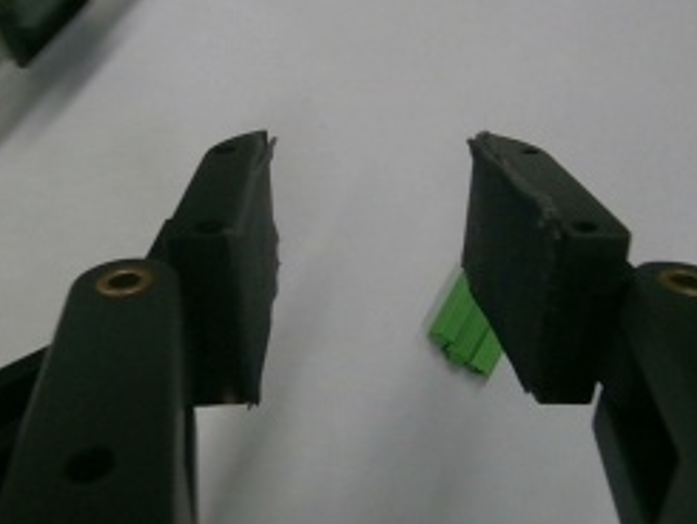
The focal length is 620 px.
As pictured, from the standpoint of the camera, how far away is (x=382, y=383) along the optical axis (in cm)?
15.4

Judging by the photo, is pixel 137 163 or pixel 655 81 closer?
pixel 137 163

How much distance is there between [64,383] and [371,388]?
10.0 cm

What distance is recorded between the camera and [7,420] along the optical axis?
0.072 meters

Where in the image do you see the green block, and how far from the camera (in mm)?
(462, 331), 158 mm

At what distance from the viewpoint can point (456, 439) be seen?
154mm

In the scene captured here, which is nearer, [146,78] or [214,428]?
[214,428]

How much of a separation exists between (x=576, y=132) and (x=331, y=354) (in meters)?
0.102

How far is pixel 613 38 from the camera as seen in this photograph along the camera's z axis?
0.661ft

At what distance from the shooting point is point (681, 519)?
62 millimetres

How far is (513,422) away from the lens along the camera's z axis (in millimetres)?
158

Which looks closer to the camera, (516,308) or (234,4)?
(516,308)

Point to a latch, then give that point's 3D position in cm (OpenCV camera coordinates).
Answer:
[38, 12], at (-7.2, -5.8, 13.9)

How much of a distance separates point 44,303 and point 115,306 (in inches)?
3.28

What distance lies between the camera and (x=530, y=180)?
0.312ft

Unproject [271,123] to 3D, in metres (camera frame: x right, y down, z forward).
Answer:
(-0.021, -0.038, 0.168)

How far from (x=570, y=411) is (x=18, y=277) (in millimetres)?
141

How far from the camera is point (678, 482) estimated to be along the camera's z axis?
0.063 m

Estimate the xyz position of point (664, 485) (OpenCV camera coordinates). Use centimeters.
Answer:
(3.5, 2.5, 7.0)
